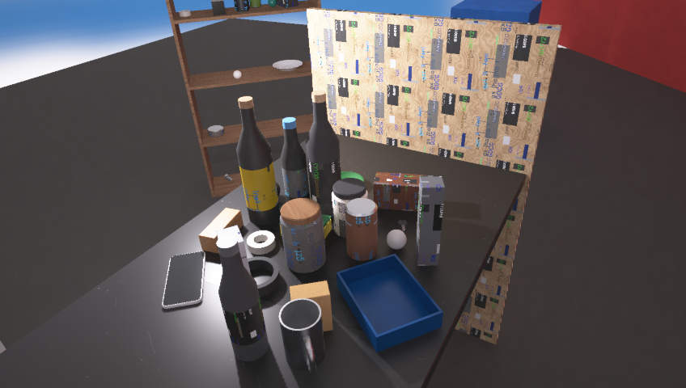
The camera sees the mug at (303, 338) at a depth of 27 inches.
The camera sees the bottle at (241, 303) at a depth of 27 inches.
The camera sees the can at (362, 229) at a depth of 36 inches.
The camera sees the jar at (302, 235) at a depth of 35 inches.
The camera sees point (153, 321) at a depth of 33 inches.
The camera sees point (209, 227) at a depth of 40 inches.
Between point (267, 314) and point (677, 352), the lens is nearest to point (267, 314).
